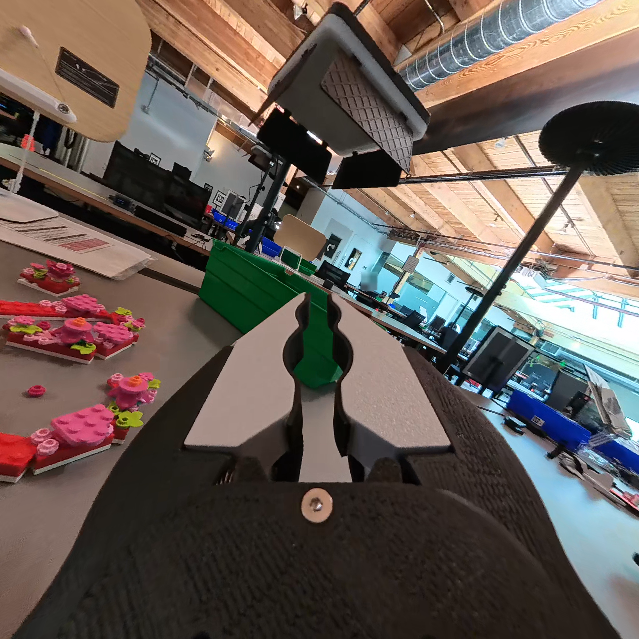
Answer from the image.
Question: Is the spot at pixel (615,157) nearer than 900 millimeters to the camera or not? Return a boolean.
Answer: false

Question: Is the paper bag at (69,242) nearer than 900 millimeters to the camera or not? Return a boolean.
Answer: true

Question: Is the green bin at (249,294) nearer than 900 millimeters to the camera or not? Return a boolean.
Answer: true

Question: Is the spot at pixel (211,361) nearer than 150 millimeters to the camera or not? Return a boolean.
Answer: true

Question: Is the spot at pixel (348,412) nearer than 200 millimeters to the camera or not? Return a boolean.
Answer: true

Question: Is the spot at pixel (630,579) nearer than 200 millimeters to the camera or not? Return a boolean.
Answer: false

